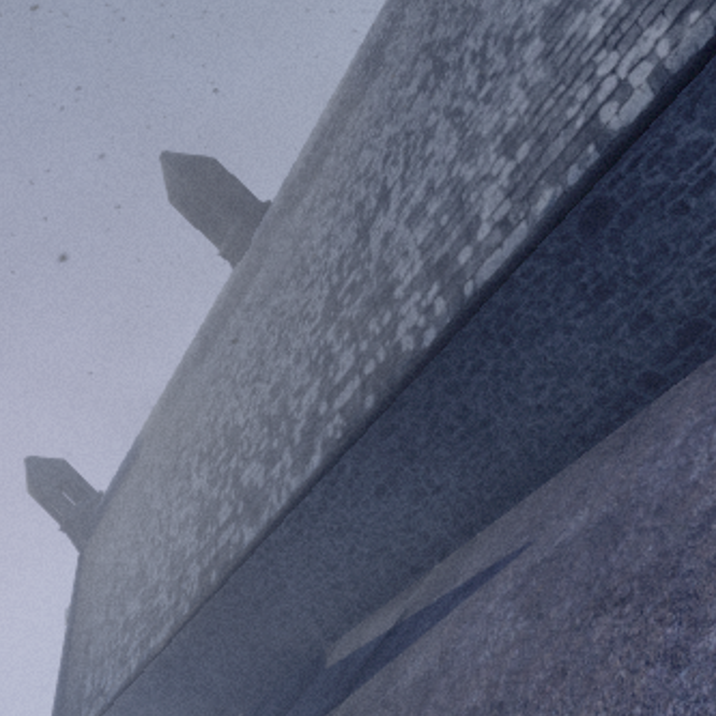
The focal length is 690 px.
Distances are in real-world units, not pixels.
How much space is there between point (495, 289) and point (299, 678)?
37.4ft

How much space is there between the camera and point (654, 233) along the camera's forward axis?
827 cm

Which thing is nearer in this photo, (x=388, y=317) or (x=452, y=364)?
(x=452, y=364)

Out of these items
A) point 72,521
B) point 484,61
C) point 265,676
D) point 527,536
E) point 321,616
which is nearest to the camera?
point 527,536

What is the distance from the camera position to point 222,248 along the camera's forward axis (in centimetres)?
2199

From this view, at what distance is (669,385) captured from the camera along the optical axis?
922 centimetres

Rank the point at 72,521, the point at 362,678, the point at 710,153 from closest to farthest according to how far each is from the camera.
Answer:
the point at 710,153
the point at 362,678
the point at 72,521

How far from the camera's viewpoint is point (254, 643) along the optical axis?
18.6 m

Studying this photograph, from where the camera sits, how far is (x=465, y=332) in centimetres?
1064

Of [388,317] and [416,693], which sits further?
[388,317]

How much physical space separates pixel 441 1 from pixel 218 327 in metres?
13.4

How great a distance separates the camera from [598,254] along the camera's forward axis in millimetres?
8828

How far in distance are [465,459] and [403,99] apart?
7279 millimetres

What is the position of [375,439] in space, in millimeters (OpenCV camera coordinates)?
(382, 1407, 12858)

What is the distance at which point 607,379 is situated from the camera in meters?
9.70

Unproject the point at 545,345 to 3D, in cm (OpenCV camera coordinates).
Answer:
(279, -21, 998)

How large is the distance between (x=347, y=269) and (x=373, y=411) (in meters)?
3.58

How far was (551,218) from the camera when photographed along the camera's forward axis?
28.7 feet

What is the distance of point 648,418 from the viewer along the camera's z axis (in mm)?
9160

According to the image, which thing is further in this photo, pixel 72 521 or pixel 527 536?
pixel 72 521

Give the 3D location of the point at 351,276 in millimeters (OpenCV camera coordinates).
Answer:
(-81, -1735, 14182)

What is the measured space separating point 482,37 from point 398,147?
9.66ft

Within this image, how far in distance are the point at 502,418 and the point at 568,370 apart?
1.55 metres
